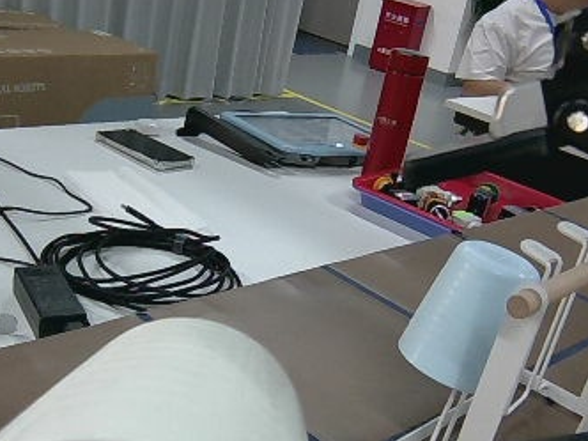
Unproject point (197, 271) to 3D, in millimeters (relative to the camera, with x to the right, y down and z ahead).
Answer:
(-112, 60, 950)

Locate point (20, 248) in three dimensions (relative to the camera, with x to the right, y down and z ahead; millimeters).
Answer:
(-314, 33, 935)

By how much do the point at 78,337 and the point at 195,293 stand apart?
10.49 inches

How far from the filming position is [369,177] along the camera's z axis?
132.1 centimetres

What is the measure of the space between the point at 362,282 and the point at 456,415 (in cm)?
28.1

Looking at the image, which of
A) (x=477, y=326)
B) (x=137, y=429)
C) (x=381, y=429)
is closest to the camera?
(x=137, y=429)

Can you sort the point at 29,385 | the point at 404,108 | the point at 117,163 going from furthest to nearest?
the point at 404,108 > the point at 117,163 > the point at 29,385

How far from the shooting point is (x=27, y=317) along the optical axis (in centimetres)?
78.3

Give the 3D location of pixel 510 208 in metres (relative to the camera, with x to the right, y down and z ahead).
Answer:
(0.349, -0.019, 1.338)

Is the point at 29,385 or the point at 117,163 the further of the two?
the point at 117,163

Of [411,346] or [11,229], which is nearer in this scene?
[411,346]

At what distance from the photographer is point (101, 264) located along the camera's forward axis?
3.011ft

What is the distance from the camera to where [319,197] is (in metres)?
1.301

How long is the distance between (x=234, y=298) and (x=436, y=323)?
27.3cm

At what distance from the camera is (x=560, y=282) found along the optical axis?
472 mm

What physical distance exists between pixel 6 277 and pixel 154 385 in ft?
2.546

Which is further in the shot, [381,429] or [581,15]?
[381,429]

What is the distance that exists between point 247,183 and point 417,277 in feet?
1.535

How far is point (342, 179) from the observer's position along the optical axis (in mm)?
1413

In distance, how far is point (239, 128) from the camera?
1.459 m

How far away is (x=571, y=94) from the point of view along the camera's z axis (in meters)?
0.203

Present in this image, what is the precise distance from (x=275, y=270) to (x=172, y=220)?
17.5 cm

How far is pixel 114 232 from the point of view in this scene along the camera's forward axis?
3.255 feet
